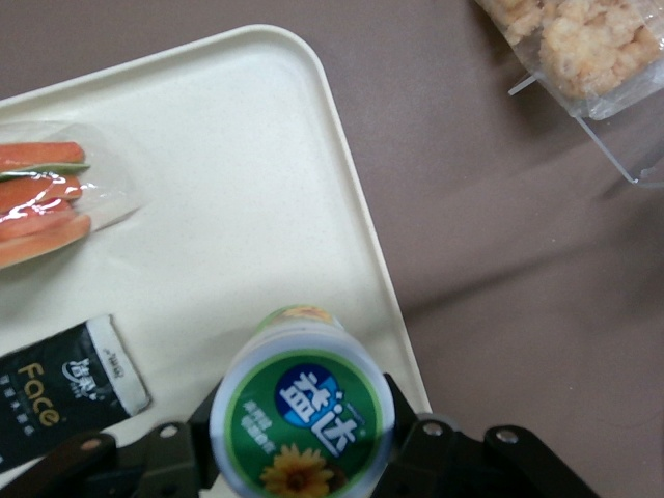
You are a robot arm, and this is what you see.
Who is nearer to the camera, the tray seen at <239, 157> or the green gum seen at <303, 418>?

The green gum is closest.

